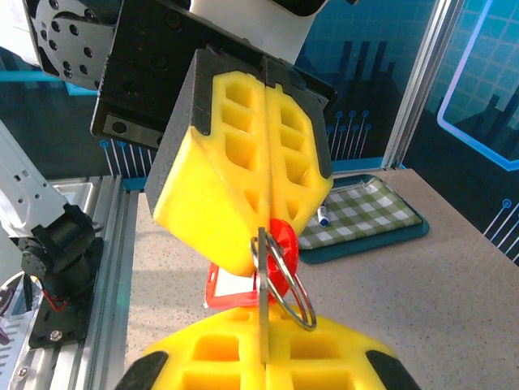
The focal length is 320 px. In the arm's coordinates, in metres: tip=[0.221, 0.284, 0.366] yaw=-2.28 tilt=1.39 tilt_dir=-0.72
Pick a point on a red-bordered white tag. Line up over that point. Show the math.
Red-bordered white tag: pixel (231, 294)
Spot straight below the gripper: (265, 316)
Offset right in the picture ≈ -0.010 m
Offset up in the picture ≈ 0.004 m
Picture right, in the arm's axes = (cos(yaw), sin(yaw)) = (cos(-2.28), sin(-2.28)) = (-0.651, -0.759)
Picture up, in the arm's axes = (-sin(yaw), cos(yaw)) = (0.759, -0.651)
Move = offset right × picture right + offset up × picture up = -0.010 × (-0.651, -0.759) + 0.004 × (0.759, -0.651) = (0.010, 0.005) m
Goal = tip + move = (0.221, 0.284) + (0.010, 0.005) = (0.231, 0.289) m
Distance to move = √(0.010² + 0.005²) = 0.011 m
Lined up to begin with (within 0.02 m)? 0.011 < 0.02, so yes
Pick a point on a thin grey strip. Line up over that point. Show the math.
Thin grey strip: pixel (261, 296)
Spot straight below the gripper: (265, 316)
Offset right in the picture ≈ -0.003 m
Offset up in the picture ≈ -0.012 m, ignoring height (the point only appears above the landing spot because of the viewpoint)
Picture right, in the arm's axes = (cos(yaw), sin(yaw)) = (cos(-2.28), sin(-2.28)) = (-0.651, -0.759)
Picture up, in the arm's axes = (-sin(yaw), cos(yaw)) = (0.759, -0.651)
Move = offset right × picture right + offset up × picture up = -0.003 × (-0.651, -0.759) + (-0.012) × (0.759, -0.651) = (-0.007, 0.010) m
Goal = tip + move = (0.221, 0.284) + (-0.007, 0.010) = (0.214, 0.294) m
Distance to move = √((-0.007)² + 0.010²) = 0.012 m
Lined up to begin with (within 0.02 m)? 0.012 < 0.02, so yes
